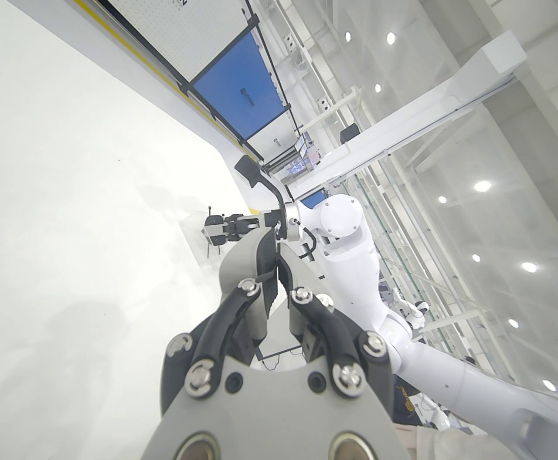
depth of point (465, 203): 3.07 meters
which nearer point (180, 257) vs point (424, 99): point (180, 257)
depth of point (382, 98): 3.51 meters
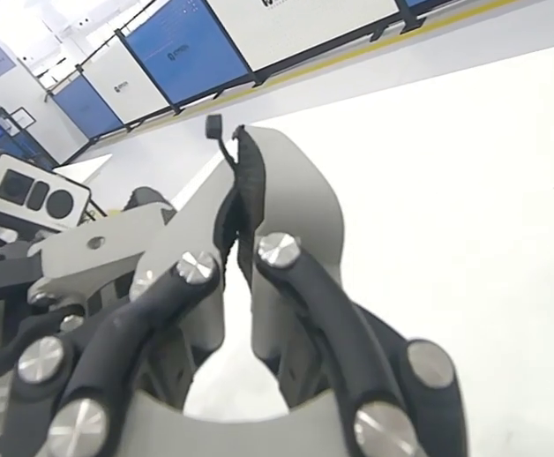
depth of point (182, 167): 2.40 meters
which nearer point (119, 73) vs point (200, 14): point (200, 14)
depth of point (268, 63): 2.81 meters
